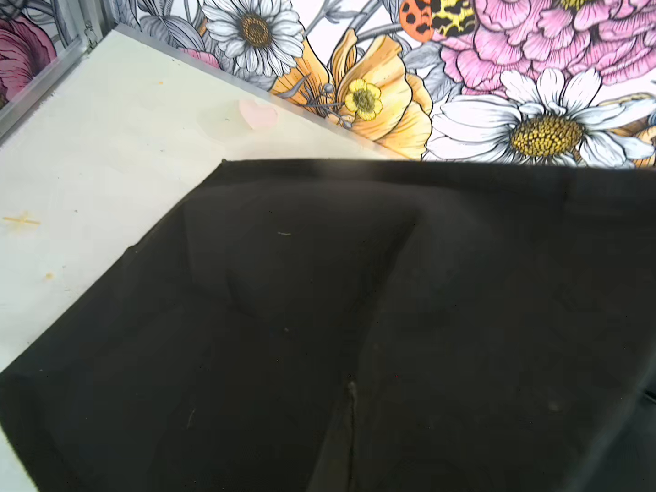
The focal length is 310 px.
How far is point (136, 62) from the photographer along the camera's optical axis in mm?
393

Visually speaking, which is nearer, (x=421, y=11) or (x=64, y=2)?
(x=421, y=11)

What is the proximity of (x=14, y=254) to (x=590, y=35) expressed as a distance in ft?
2.029

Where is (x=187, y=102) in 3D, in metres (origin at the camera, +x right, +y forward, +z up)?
(-0.171, 0.396, 0.168)

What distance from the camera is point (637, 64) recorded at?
33.2 centimetres

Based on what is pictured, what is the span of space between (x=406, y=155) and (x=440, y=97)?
0.118 m

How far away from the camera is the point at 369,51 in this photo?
39.5 centimetres

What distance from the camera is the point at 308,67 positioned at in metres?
0.431

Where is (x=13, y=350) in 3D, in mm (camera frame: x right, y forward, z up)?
(-231, 263, -72)

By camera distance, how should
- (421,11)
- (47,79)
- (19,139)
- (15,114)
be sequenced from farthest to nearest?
(47,79) → (15,114) → (421,11) → (19,139)

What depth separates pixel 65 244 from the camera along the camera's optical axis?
30.0 centimetres

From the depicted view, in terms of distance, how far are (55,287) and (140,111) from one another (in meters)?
0.196

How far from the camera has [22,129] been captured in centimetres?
32.3

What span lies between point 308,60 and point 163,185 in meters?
0.246

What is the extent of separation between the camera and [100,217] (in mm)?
317

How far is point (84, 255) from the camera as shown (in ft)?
0.989

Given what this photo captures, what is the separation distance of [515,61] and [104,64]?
50.0cm

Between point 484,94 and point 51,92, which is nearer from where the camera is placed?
point 51,92

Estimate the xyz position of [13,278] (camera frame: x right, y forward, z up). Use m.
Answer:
(-0.249, 0.280, -0.023)

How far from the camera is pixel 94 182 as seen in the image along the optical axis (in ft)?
1.072

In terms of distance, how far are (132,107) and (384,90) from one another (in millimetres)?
317

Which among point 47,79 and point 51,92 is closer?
point 51,92

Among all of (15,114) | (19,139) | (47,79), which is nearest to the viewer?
(19,139)
